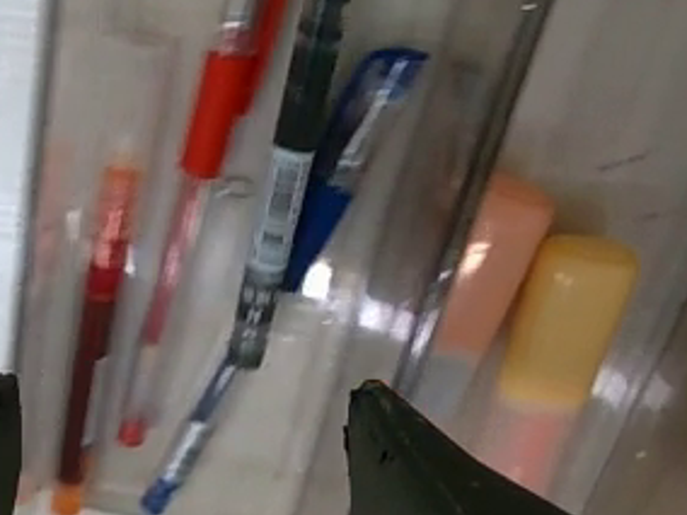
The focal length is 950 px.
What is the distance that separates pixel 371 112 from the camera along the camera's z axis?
0.722 feet

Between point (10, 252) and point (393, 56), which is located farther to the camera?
point (10, 252)

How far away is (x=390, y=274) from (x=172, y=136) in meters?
0.07

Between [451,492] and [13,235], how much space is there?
0.557 ft

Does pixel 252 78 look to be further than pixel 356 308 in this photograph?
No

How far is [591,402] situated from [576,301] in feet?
0.16

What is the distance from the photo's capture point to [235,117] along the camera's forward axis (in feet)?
0.72

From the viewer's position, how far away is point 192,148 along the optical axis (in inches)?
8.66

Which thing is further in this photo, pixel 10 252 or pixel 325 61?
pixel 10 252

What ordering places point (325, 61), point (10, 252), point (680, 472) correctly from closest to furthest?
point (325, 61), point (10, 252), point (680, 472)

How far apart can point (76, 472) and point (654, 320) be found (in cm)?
16.2

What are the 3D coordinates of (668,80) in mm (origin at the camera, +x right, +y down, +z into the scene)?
(73, -40, 226)

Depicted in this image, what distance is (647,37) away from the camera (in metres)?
0.22

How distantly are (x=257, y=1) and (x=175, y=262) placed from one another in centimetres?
6.9

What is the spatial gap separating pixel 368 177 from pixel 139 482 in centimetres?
11.4

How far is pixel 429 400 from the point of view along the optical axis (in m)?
0.25

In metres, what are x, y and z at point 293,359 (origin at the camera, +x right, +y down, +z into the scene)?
(-0.014, 0.027, 0.254)

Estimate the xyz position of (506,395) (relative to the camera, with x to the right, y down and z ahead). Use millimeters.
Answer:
(40, 34, 243)

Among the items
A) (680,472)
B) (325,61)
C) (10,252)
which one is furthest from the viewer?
(680,472)

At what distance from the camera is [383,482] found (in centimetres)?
11.7

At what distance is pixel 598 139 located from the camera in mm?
232

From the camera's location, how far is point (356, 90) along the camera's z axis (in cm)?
21.9

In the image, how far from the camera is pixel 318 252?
233 mm
